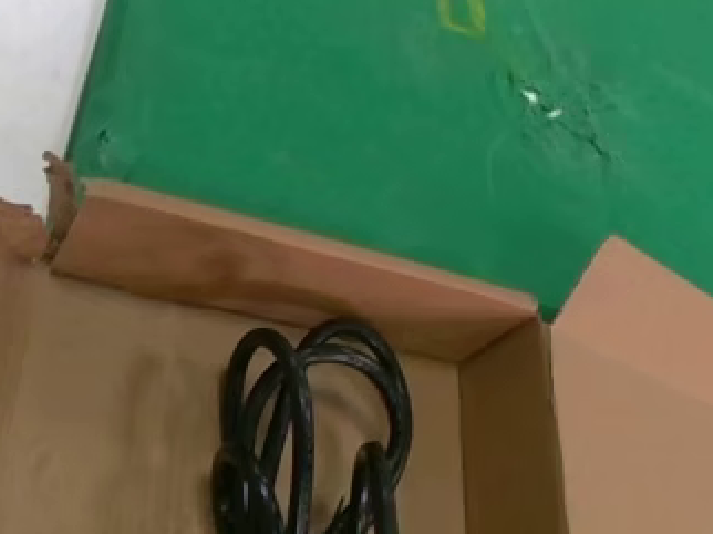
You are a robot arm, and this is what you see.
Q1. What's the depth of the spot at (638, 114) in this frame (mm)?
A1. 516mm, roughly.

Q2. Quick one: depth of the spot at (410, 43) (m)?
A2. Depth: 0.444m.

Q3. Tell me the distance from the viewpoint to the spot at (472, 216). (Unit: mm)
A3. Looks like 415mm.

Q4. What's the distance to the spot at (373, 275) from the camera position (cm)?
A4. It's roughly 30.8cm from the lens.

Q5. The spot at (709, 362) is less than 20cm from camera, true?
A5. nope

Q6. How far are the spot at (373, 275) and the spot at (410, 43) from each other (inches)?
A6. Around 7.1in, point to point.

